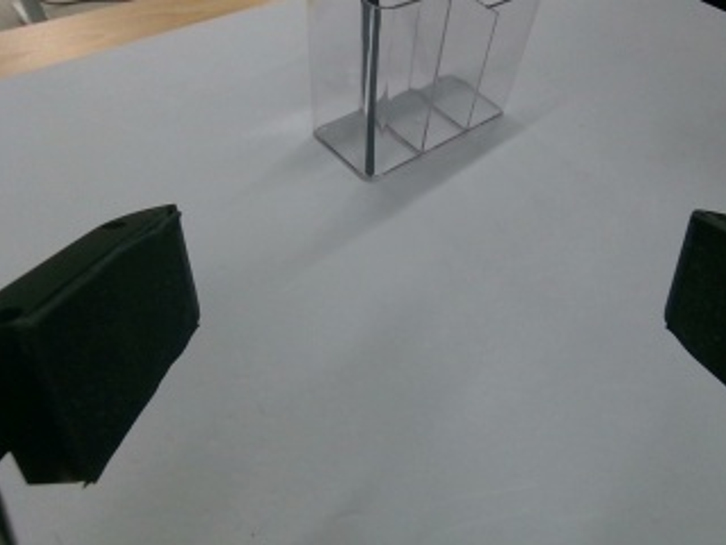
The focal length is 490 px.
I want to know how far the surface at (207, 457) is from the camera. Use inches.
Roughly 7.6 inches.
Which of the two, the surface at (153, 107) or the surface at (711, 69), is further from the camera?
The surface at (711, 69).
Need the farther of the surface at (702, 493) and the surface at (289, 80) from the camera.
The surface at (289, 80).
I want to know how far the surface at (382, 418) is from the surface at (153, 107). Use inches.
Roughly 9.7 inches.
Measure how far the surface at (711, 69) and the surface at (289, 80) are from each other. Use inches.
Roughly 14.1 inches.
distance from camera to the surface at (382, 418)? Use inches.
Roughly 8.0 inches.
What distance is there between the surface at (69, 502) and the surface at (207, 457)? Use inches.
Roughly 1.8 inches.
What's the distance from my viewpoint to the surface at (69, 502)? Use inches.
Roughly 7.1 inches.
